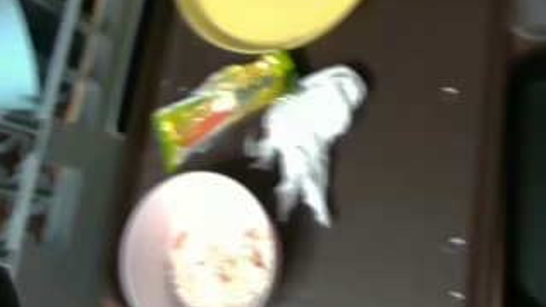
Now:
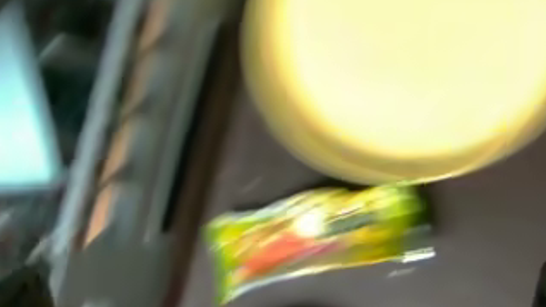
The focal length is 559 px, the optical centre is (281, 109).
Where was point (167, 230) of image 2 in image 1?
[122, 130]
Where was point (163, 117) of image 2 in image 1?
[116, 39]
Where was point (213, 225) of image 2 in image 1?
[158, 114]
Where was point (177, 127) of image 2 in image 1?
[125, 48]
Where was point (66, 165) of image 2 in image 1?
[44, 79]
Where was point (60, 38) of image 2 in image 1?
out of view
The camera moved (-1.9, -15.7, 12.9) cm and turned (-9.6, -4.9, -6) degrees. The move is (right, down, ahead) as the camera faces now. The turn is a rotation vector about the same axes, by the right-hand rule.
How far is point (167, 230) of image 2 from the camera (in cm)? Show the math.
Match in image 1: (122, 130)
Lens distortion: small
With the camera's turn undone = (122, 130) rotated by (9.6, 4.9, 6) degrees = (175, 22)
Shift in y = 22 - 230 = -208 px
Pixels from centre = 22 - 109 = -87 px
Depth = (focal length * move down - pixels from centre * move ahead) / shift = (559 * (-15.7) - (-87) * 12.9) / (-208) = (-8776.3 - (-1122.3)) / (-208) = -7654 / (-208) = 36.8 cm
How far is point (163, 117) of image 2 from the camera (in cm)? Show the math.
Match in image 1: (116, 39)
Lens distortion: small
With the camera's turn undone = (116, 39) rotated by (9.6, 4.9, 6) degrees = (175, -71)
Shift in y = -71 - 117 = -188 px
Pixels from centre = -71 - 109 = -180 px
Depth = (focal length * move down - pixels from centre * move ahead) / shift = (559 * (-15.7) - (-180) * 12.9) / (-188) = (-8776.3 - (-2322)) / (-188) = -6454.3 / (-188) = 34.3 cm
